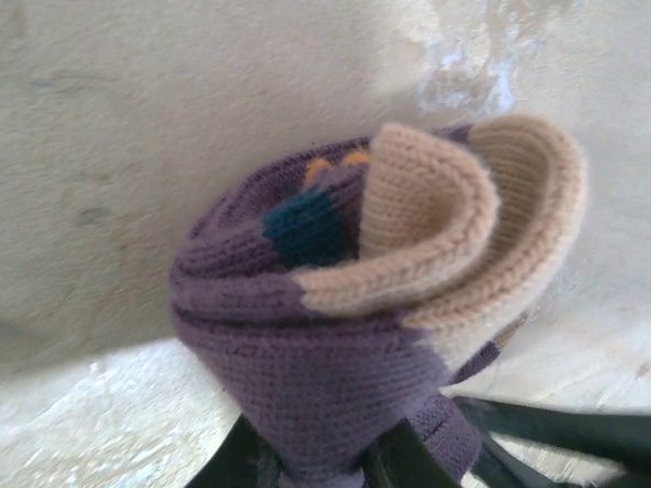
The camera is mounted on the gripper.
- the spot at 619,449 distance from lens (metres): 0.113
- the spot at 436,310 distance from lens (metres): 0.063
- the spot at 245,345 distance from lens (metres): 0.061
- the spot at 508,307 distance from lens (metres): 0.062
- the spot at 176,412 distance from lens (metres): 0.108
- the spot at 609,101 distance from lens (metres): 0.167
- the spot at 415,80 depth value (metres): 0.111
